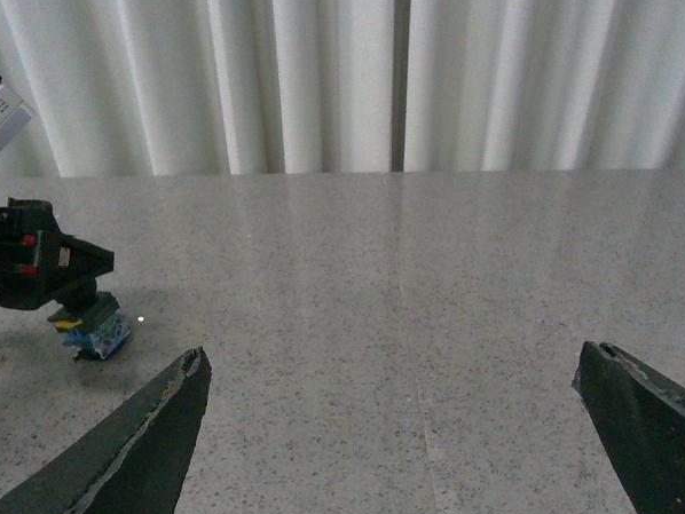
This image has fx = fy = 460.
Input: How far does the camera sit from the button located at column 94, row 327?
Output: 0.308 m
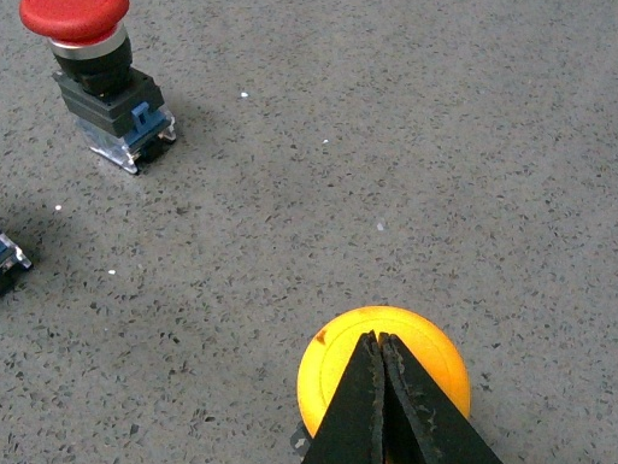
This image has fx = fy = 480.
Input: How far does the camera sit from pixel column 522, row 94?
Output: 0.277 m
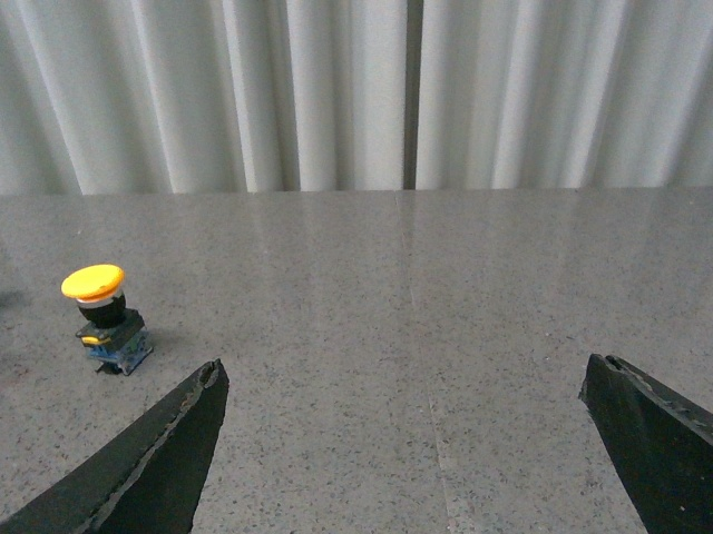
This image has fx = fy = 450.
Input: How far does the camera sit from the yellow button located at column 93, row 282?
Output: 0.299 m
